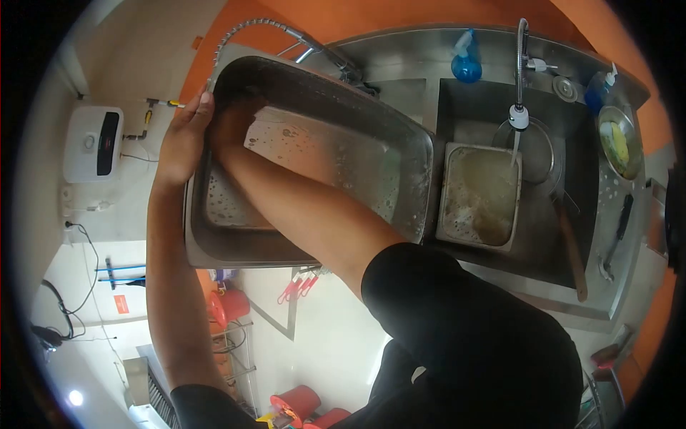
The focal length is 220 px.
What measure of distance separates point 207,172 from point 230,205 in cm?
8.5

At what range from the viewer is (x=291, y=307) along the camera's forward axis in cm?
205.4

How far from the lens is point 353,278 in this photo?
0.764 feet

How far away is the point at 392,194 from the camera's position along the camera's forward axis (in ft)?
2.01

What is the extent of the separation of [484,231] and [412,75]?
0.57m

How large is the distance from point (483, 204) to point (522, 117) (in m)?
0.34

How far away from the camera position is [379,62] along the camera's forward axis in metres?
0.60

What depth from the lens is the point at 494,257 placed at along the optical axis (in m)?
0.74

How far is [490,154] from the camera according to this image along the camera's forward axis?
58.8 cm

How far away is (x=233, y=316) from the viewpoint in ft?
8.36

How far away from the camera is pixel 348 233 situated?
231 millimetres

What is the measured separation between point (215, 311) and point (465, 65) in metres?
3.23

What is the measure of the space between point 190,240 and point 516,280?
666 mm

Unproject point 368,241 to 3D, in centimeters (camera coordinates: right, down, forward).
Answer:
(2.1, 2.4, 22.8)

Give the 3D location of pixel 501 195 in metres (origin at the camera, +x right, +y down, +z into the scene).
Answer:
(0.491, -0.073, 0.573)

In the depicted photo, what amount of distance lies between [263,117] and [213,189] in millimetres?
181

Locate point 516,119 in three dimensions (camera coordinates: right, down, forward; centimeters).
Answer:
(35.3, -20.7, 32.1)

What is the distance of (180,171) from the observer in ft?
0.63
